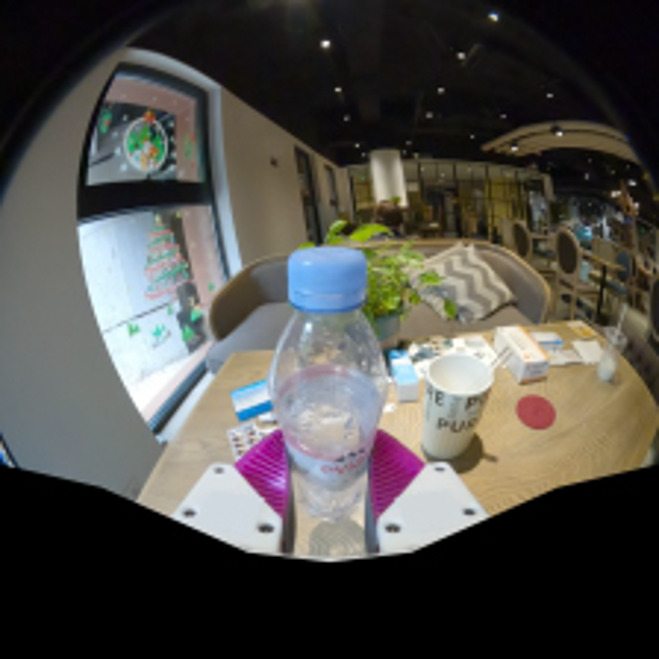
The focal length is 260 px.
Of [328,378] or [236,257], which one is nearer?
[328,378]

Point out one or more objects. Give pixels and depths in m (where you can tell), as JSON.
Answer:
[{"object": "light blue cap", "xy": [328, 280], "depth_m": 0.078}, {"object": "small blue-and-white packet", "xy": [251, 401], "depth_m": 0.445}, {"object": "green potted plant", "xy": [392, 272], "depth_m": 0.464}, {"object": "round wooden table", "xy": [560, 442]}, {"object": "red coaster", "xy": [536, 413], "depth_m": 0.318}, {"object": "clear plastic water bottle", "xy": [328, 398]}]

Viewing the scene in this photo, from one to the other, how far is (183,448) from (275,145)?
9.978ft

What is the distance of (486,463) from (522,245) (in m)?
3.11

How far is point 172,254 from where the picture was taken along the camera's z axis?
1.17m

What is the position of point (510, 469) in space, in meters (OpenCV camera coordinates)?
(0.251, 0.198, 0.248)

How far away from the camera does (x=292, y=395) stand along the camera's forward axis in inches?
3.47

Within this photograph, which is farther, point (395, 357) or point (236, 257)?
point (236, 257)

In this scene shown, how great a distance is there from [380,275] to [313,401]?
16.10 inches

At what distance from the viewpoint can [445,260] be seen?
129.5 centimetres

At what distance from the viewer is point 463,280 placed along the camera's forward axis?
1.19m

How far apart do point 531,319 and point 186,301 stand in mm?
1904

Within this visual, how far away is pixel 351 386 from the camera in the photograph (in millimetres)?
86

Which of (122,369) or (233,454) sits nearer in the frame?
(233,454)

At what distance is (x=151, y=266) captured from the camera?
1.01m

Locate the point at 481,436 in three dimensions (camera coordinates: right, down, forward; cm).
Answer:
(23.1, 16.8, 32.0)

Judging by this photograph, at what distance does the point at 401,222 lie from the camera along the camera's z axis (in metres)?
1.62

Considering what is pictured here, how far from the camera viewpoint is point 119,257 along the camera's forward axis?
788 mm
